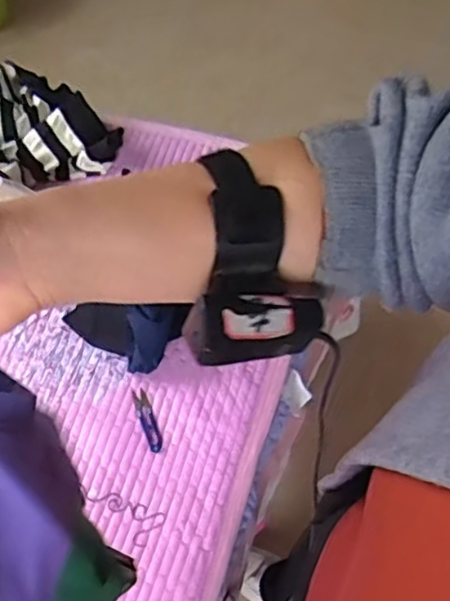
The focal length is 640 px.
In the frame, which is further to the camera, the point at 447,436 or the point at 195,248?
the point at 195,248

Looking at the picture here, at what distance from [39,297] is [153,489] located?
0.59 meters

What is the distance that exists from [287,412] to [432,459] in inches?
28.25

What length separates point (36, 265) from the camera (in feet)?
1.03

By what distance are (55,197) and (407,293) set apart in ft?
0.61

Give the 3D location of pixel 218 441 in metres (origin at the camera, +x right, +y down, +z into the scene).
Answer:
(-0.011, 0.200, 0.886)

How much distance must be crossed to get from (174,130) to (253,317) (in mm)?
932

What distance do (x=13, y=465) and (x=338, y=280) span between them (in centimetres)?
19.5

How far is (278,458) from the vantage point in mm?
1012

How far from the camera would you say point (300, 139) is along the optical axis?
0.35m

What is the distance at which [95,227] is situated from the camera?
31.5cm

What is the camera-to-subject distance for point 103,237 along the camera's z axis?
0.32 metres

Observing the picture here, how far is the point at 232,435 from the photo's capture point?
893 mm

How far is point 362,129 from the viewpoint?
345mm

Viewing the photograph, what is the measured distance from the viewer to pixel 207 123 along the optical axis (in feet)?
7.27

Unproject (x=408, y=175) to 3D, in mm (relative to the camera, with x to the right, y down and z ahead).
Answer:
(82, -54, 327)

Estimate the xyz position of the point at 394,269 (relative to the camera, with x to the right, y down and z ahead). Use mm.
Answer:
(82, -12, 343)

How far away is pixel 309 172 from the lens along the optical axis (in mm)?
340
